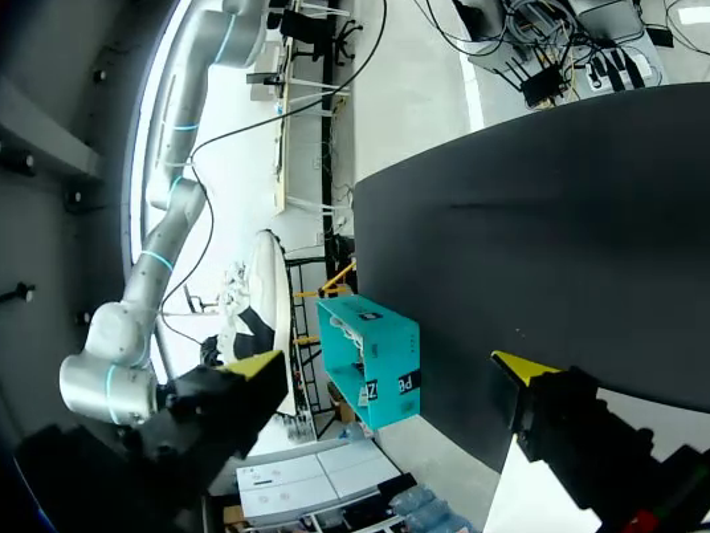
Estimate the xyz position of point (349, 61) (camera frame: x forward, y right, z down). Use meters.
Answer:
(2.721, -0.141, -2.469)

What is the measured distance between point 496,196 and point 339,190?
298.8cm

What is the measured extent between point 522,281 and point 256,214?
10.513 feet

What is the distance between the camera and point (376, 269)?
873 millimetres

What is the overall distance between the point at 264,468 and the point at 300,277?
245.7cm

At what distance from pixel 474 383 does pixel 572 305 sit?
11.15 inches

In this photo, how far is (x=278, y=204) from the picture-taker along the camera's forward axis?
10.026ft

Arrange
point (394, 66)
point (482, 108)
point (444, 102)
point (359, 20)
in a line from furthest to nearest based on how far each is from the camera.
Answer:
point (359, 20), point (394, 66), point (444, 102), point (482, 108)

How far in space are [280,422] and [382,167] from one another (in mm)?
3384

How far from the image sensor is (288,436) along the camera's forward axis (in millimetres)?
3075

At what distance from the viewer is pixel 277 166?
2951 millimetres

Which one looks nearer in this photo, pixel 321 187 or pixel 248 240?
pixel 248 240

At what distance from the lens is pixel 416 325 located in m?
0.68

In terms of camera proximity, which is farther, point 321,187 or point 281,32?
point 321,187

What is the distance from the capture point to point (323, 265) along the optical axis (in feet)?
11.54

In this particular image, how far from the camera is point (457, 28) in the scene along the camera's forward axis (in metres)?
1.16

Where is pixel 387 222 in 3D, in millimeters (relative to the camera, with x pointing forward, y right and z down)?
(778, 91, -126)

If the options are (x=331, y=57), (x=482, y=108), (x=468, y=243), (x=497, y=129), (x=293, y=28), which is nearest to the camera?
(x=497, y=129)

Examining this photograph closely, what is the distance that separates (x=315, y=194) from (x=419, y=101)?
202.1 cm

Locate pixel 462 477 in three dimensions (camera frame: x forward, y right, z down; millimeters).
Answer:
(1601, 788, 1679)

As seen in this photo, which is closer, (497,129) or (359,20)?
(497,129)

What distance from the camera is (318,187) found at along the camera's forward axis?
346.3cm

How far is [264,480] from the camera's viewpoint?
2374 millimetres
